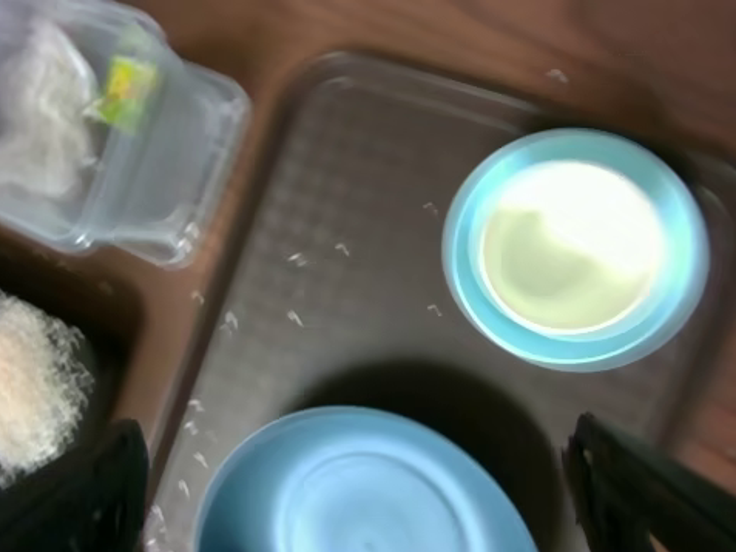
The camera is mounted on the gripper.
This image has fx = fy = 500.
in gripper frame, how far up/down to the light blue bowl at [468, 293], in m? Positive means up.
-0.048
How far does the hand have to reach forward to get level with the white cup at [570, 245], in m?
0.201
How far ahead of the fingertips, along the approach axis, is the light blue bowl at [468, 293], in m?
0.167
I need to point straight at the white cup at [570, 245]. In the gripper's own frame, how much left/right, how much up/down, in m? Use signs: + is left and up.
[-0.127, -0.034]
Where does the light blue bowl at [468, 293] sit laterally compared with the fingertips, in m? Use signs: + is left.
-0.062
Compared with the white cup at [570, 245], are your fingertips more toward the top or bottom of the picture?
bottom
